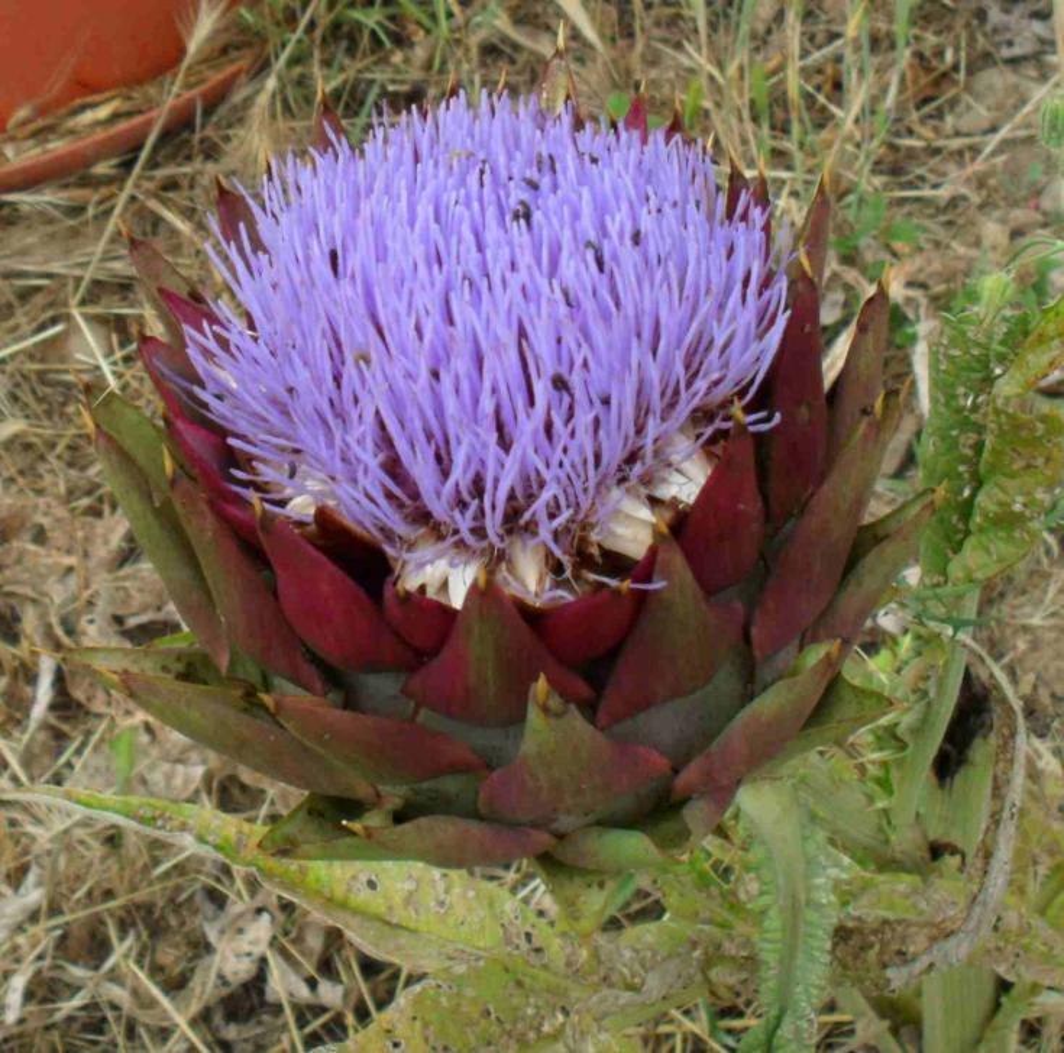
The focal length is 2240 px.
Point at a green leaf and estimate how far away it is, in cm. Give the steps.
Pixel: (365, 895)
Opposite edges: (9, 795), (578, 982)
Size in pixels = sqrt((578 - 9)^2 + (982 - 795)^2) = 599 px
Real size ≈ 9.5 cm
Distance = focal length * real size / size in pixels = 2240 * 9.5 / 599 = 35.5 cm
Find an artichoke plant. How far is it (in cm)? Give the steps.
Pixel: (504, 488)
Opposite edges: (162, 720), (822, 268)
Size in pixels = sqrt((822 - 162)^2 + (720 - 268)^2) = 800 px
Real size ≈ 10.8 cm
Distance = focal length * real size / size in pixels = 2240 * 10.8 / 800 = 30.2 cm
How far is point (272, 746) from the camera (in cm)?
30.2
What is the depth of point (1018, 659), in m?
0.440
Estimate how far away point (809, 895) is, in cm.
32.3
